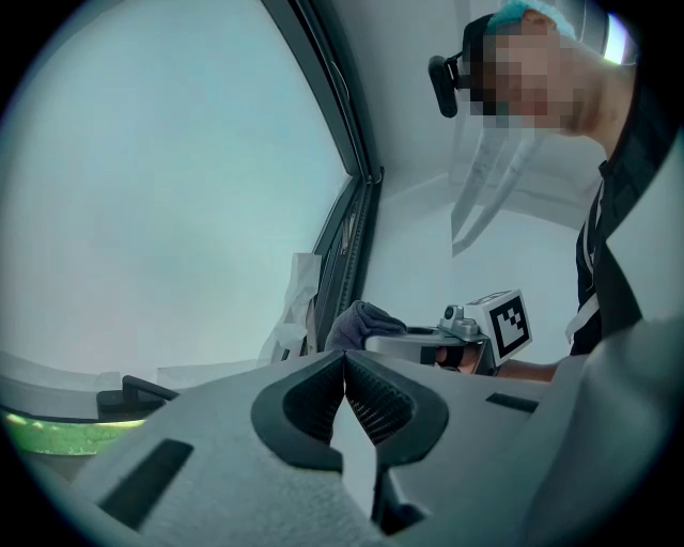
* **distance camera to point (219, 361):** 28.3 cm
* **distance point (360, 279) to point (219, 361):** 43.4 cm
* **point (395, 196) camera range:** 56.1 cm
* **nearest pick (point (326, 296), point (455, 337)):** point (455, 337)
* **point (231, 191) z distance from camera:** 23.8 cm
* **farther target (point (360, 279), point (291, 369)):** point (360, 279)
* **3D distance between point (326, 296) and point (291, 369):** 42.2 cm
* **est. distance point (395, 196) to point (231, 191):** 53.4 cm
